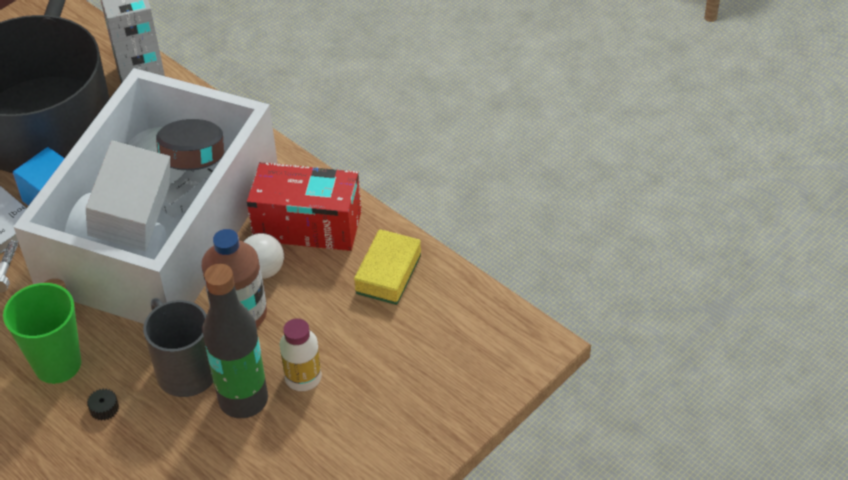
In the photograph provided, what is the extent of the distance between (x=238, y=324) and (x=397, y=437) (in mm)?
239

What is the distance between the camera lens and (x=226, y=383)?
171.8cm

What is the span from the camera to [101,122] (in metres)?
1.930

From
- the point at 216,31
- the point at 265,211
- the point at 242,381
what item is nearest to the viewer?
the point at 242,381

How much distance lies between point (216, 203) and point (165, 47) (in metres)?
1.464

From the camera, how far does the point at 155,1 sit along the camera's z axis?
11.001ft

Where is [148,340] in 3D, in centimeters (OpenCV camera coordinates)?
(-31.8, 11.6, 173.3)

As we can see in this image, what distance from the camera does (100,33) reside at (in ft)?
7.299

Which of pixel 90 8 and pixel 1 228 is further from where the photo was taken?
pixel 90 8

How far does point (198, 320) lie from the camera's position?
70.31 inches

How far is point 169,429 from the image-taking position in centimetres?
176.2

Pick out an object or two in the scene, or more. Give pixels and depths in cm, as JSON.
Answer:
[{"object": "box", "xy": [132, 36], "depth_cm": 201.9}, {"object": "gear", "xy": [103, 404], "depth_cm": 176.6}]

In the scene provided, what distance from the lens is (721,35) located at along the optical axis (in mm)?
3234

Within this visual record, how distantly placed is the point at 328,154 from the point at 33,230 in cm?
126.0

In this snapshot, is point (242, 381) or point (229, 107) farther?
point (229, 107)

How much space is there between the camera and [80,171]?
1.906 meters

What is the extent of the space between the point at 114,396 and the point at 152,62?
51.8cm

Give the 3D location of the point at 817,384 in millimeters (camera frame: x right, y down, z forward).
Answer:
(690, 254, 2632)
